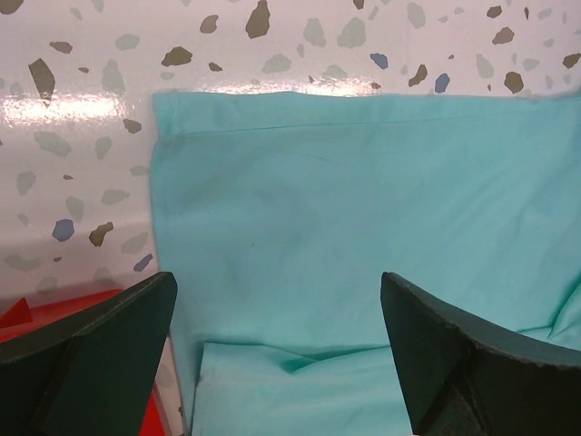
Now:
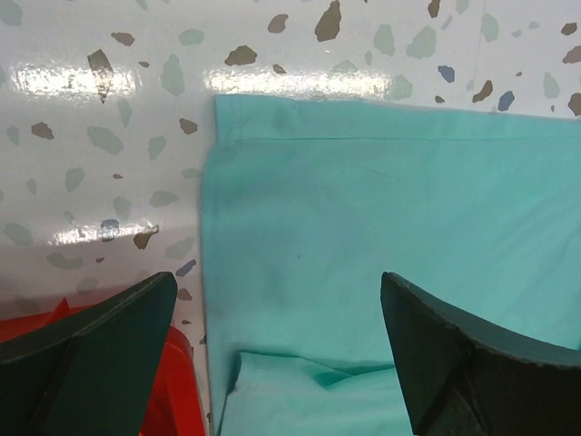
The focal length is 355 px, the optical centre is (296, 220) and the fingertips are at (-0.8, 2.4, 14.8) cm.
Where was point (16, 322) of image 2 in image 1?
out of view
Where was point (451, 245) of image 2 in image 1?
[405, 225]
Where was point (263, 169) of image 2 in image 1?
[207, 161]
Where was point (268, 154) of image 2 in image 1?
[210, 147]
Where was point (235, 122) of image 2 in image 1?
[174, 118]
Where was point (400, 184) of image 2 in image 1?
[345, 168]
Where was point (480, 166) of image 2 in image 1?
[423, 146]
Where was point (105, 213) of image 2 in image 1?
[59, 214]
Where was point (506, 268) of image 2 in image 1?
[463, 244]
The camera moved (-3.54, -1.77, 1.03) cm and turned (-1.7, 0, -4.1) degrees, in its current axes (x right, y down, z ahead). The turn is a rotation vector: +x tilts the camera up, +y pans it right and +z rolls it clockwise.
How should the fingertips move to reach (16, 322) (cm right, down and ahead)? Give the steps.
Same point in image 1: out of view, so can't triangulate
Depth by eye ≈ 21.5 cm
Right of the camera ≈ -17.2 cm
Down from the camera ≈ 6.2 cm
From the fingertips = (right, down, depth) − fingertips = (-17.2, 6.2, 21.5) − (-0.8, 2.4, 14.8) = (-16.4, 3.8, 6.7) cm
Between the fingers? no
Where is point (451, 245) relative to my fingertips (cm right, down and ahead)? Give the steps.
Same point in image 1: (405, 225)
Lens distortion: small
Without the rotation = (405, 225) rotated by (1.7, 0, 4.1) degrees = (405, 222)
Parallax in x = 405 − 451 = -46 px
Pixels from centre = 405 − 296 = 109 px
Depth = (focal length × move right − pixels from centre × move ahead) / parallax = (355 × (-3.54) − 109 × 1.03) / (-46) = (-1256.7 − 112.27) / (-46) = -1368.97 / (-46) = 29.8 cm
Right of the camera = (x − centre x) × depth / focal length = (451 − 296) × 29.8 / 355 = 13.0 cm
Down from the camera = (y − centre y) × depth / focal length = (245 − 220) × 29.8 / 355 = 2.1 cm
From the fingertips = (right, down, depth) − fingertips = (13.0, 2.1, 29.8) − (-0.8, 2.4, 14.8) = (13.8, -0.3, 15.0) cm
Between the fingers? no
